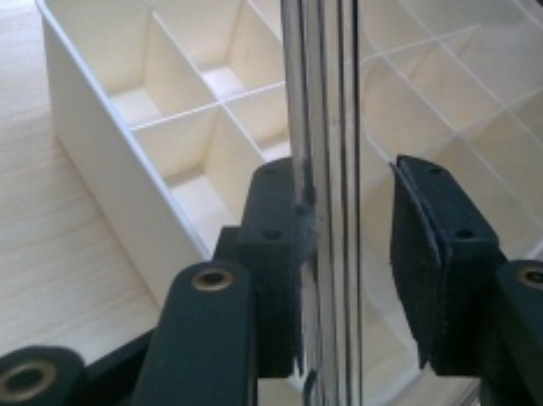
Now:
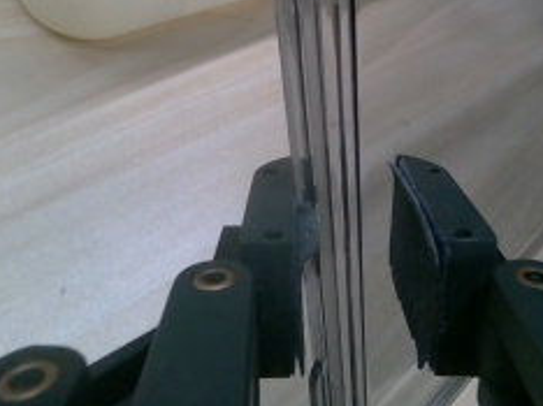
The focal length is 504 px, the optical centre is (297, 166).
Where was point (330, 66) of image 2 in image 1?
moved
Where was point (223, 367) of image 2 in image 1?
on the gripper
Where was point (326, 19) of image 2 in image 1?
moved
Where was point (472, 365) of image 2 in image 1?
on the gripper
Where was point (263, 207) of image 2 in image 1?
on the gripper
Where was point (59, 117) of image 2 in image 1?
out of view
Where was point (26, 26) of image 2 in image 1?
out of view
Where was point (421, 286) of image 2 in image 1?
on the gripper
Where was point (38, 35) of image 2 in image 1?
out of view
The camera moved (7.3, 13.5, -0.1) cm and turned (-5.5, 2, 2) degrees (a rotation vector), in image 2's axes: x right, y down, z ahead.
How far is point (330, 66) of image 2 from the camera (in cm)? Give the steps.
Same point in image 1: it moved, so can't triangulate
Depth by eye ≈ 7.7 cm
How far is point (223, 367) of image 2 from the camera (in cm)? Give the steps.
Same point in image 1: it moves with the camera, so can't triangulate
Depth by eye ≈ 5.4 cm
